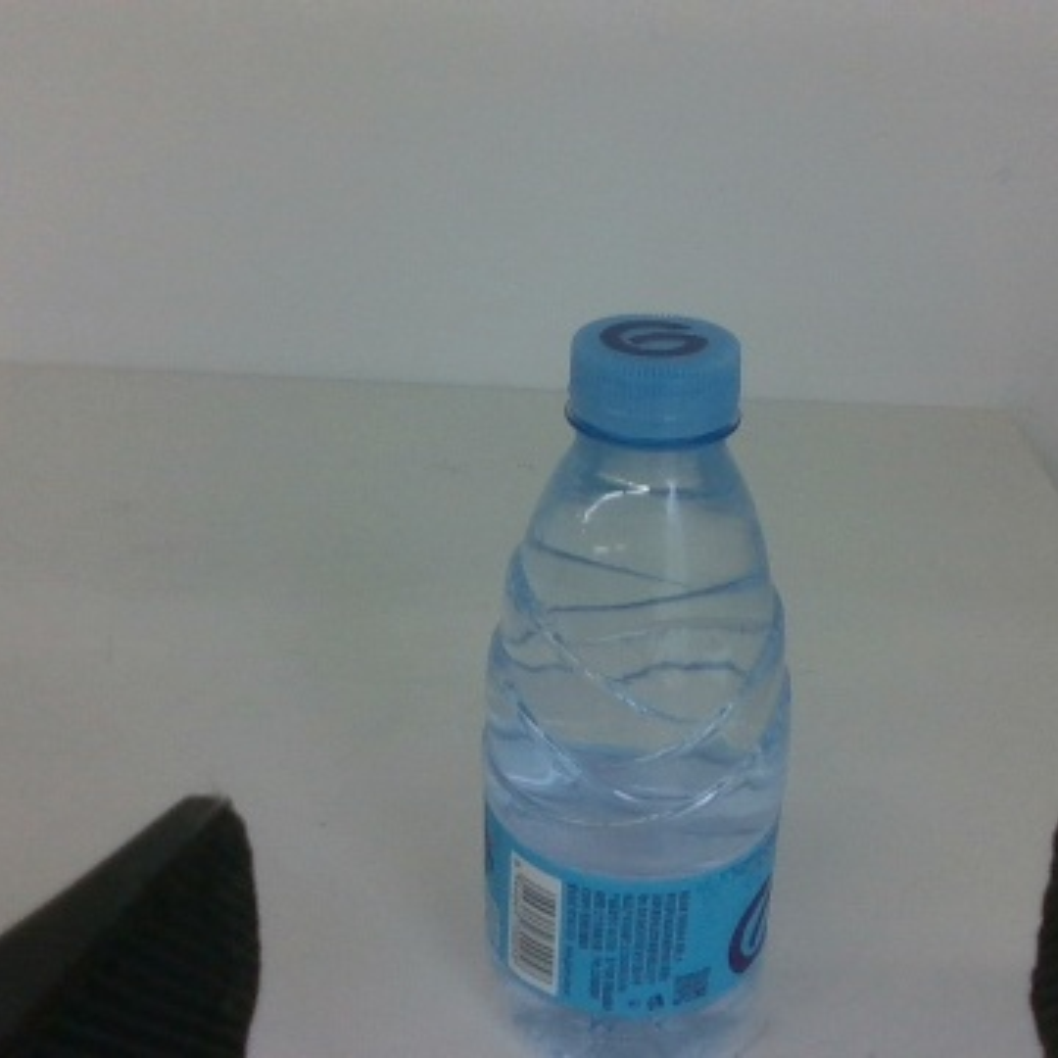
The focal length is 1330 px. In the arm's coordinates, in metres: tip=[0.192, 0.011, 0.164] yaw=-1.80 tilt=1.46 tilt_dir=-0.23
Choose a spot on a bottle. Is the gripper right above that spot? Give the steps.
Bottle: pixel (636, 730)
Spot straight below the gripper: below the image
Error right in the image ≈ 0.005 m
Error up in the image ≈ 0.111 m
Image right, in the arm's axes = (cos(yaw), sin(yaw)) = (cos(-1.80), sin(-1.80)) = (-0.227, -0.974)
Image up, in the arm's axes = (-sin(yaw), cos(yaw)) = (0.974, -0.227)
Move = error right × image right + error up × image up = 0.005 × (-0.227, -0.974) + 0.111 × (0.974, -0.227) = (0.107, -0.030) m
New position = tip + move = (0.192, 0.011) + (0.107, -0.030) = (0.299, -0.019) m
Distance to move = √(0.107² + (-0.030)²) = 0.111 m
Lined up (within 0.02 m)? 0.111 ≥ 0.02, so no
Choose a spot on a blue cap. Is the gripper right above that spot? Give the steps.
Blue cap: pixel (656, 362)
Spot straight below the gripper: below the image
Error right in the image ≈ 0.004 m
Error up in the image ≈ 0.127 m
Image right, in the arm's axes = (cos(yaw), sin(yaw)) = (cos(-1.80), sin(-1.80)) = (-0.227, -0.974)
Image up, in the arm's axes = (-sin(yaw), cos(yaw)) = (0.974, -0.227)
Move = error right × image right + error up × image up = 0.004 × (-0.227, -0.974) + 0.127 × (0.974, -0.227) = (0.123, -0.033) m
New position = tip + move = (0.192, 0.011) + (0.123, -0.033) = (0.315, -0.022) m
Distance to move = √(0.123² + (-0.033)²) = 0.127 m
Lined up (within 0.02 m)? 0.127 ≥ 0.02, so no
